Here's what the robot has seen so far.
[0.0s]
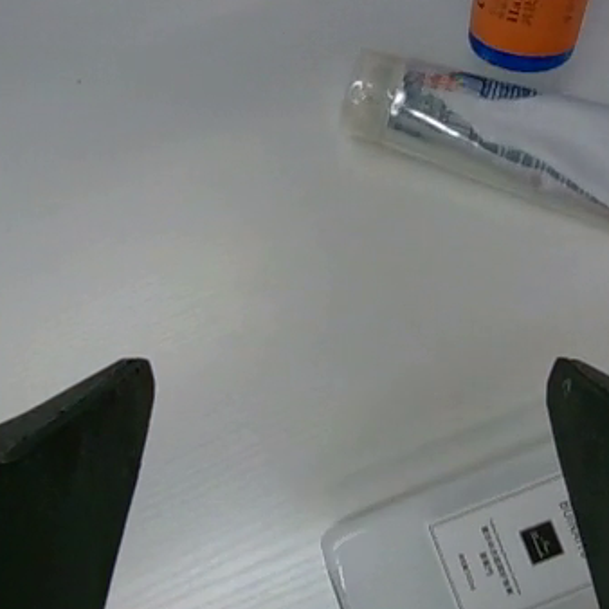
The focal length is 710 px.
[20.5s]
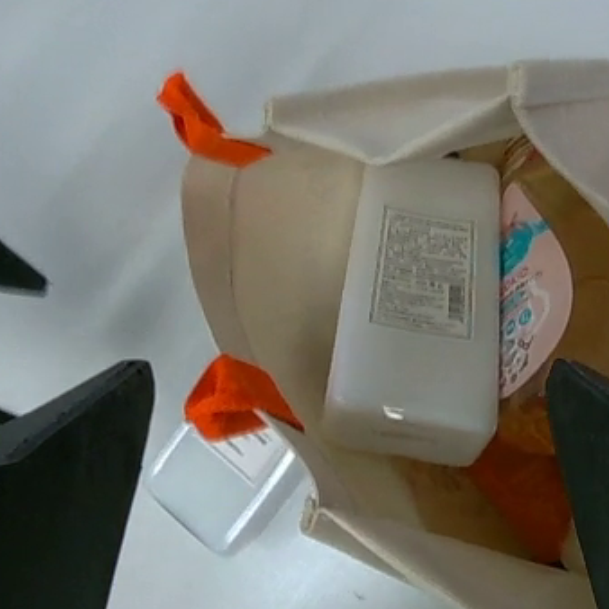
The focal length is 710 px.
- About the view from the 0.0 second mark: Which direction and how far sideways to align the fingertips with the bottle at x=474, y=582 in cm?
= right by 5.3
